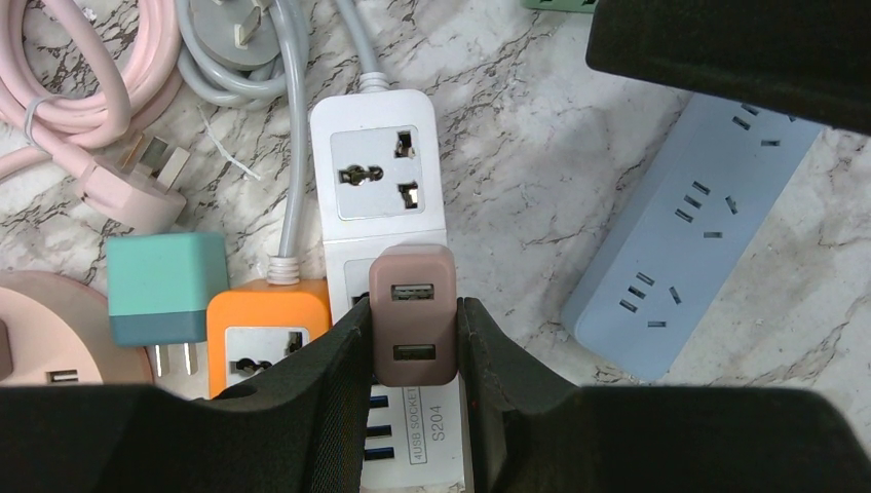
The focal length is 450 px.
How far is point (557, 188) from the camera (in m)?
0.202
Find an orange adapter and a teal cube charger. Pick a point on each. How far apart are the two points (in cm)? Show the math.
Orange adapter: pixel (267, 317), depth ~ 17.5 cm
Teal cube charger: pixel (164, 267), depth ~ 17.8 cm
Difference across the image ~ 4.7 cm
Depth difference = 17.8 - 17.5 = 0.3 cm
Distance = sqrt(difference across the image**2 + depth difference**2) = sqrt(4.7**2 + 0.3**2) = 4.7 cm
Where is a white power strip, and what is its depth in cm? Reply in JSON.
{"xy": [373, 128], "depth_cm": 17.0}
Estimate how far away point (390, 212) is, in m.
0.172
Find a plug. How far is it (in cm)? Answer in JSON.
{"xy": [128, 192], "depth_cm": 16.8}
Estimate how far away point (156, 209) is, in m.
0.175
